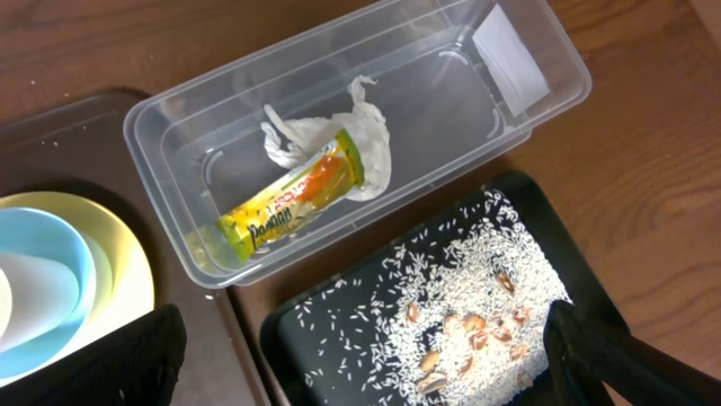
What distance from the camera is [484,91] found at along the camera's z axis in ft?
1.233

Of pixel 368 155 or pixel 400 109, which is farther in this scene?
pixel 400 109

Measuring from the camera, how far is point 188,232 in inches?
9.29

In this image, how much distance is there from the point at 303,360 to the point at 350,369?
4.2 cm

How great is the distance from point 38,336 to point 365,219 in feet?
0.857

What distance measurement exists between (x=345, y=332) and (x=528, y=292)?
0.577 ft

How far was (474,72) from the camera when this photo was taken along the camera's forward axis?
1.239ft

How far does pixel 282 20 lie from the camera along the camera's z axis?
372 millimetres

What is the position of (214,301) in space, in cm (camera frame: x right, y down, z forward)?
(-12.3, 8.7, 31.5)

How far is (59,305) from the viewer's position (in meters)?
0.240

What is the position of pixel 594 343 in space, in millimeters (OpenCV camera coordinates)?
(50, 30, 76)

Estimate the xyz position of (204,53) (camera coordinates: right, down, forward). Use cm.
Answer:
(-15.0, -14.5, 35.8)

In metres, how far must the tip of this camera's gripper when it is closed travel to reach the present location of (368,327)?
0.242

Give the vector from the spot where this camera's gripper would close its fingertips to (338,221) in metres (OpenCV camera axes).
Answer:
(-0.015, -0.018, 0.210)

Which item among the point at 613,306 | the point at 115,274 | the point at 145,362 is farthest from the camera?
the point at 613,306

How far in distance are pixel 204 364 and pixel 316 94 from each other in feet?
0.849

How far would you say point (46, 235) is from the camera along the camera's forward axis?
0.875 ft

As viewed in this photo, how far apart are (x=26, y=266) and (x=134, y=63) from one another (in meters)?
0.214

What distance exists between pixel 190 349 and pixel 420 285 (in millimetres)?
206

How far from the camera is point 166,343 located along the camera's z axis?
8.7 cm

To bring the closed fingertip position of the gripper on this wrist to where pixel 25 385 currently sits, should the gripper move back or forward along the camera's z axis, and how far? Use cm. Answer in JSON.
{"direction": "back", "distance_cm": 3.7}

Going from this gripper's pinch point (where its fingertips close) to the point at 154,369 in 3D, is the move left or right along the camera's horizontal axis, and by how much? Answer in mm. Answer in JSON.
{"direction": "left", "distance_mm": 46}

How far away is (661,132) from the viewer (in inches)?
15.47

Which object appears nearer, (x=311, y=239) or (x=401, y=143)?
(x=311, y=239)

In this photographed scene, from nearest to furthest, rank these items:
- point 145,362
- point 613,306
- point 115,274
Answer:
point 145,362 < point 115,274 < point 613,306

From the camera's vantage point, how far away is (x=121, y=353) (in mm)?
72

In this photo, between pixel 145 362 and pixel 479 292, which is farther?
pixel 479 292
